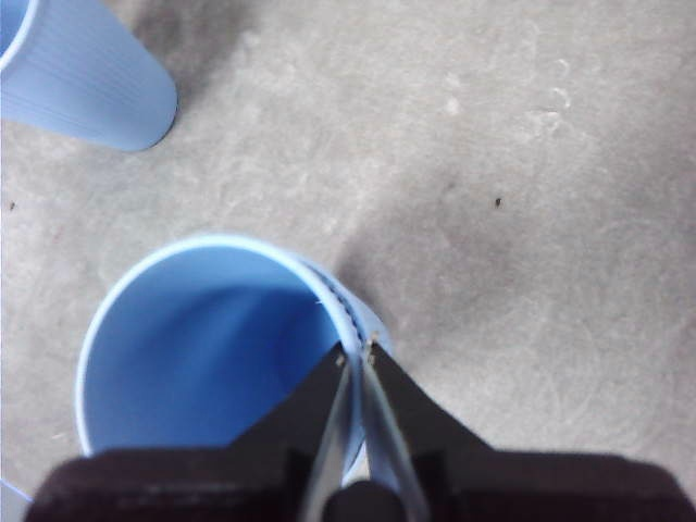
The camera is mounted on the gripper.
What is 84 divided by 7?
84 divided by 7 is 12.

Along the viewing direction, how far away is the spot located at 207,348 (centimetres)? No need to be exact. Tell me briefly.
Looks like 19 cm.

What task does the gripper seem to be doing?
It seems to be grasping a cup by its rim, perhaps to pick it up or stack it.

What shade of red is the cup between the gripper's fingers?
It's blue, not red.

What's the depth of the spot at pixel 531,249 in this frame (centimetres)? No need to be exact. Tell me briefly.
23 cm or so.

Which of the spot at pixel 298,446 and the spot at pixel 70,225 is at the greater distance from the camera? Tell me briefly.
The spot at pixel 70,225 is deeper.

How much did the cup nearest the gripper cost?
Can't tell from the photo.

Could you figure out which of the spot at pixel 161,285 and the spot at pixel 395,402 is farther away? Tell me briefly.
The spot at pixel 161,285 is more distant.

